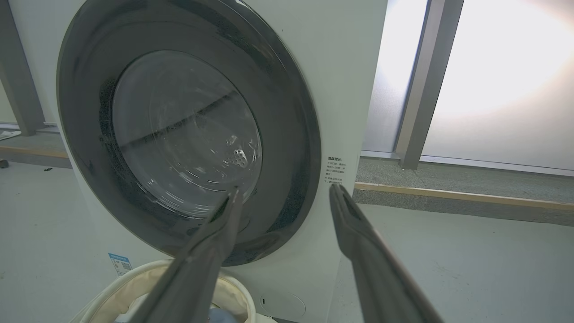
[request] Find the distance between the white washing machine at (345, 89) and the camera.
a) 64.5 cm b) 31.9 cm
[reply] b
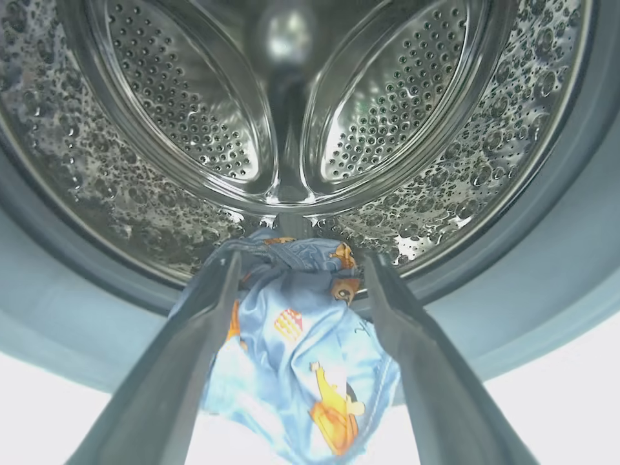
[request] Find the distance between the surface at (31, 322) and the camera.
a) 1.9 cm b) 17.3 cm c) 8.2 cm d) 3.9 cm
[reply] b
